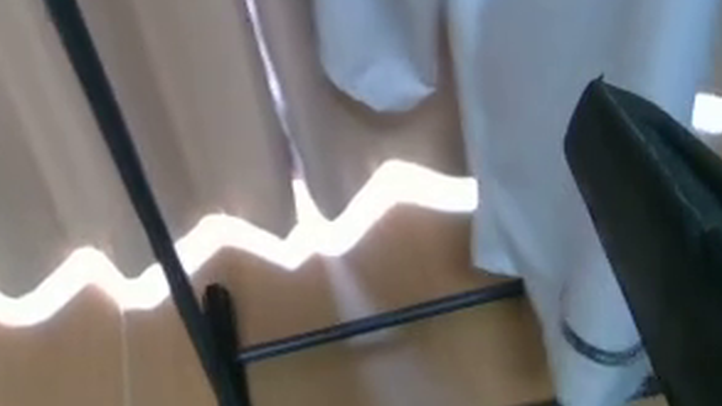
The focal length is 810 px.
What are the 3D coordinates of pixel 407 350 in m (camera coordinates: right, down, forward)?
(0.049, 0.170, 0.970)

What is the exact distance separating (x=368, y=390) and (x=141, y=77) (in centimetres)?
43.5

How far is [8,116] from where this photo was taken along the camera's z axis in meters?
0.816

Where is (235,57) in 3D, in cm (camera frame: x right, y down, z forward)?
(-13.2, -15.3, 82.7)

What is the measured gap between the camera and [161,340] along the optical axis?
101.0 cm

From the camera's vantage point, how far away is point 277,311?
3.357 ft

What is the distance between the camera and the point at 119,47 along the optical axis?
810 millimetres

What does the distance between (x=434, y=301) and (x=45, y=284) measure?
1.619 feet

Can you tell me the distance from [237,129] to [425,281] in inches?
12.16

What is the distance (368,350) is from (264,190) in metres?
0.224

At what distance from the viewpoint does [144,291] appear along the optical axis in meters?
1.032

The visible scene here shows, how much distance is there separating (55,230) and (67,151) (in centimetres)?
13.7

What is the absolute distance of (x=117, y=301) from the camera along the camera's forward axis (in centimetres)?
104.8

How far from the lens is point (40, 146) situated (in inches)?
33.08

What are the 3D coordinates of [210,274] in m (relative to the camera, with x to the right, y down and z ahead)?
(-0.201, 0.095, 1.060)

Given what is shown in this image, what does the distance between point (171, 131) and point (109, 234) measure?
0.168 meters

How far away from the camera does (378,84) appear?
815 millimetres

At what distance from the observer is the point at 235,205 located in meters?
0.985
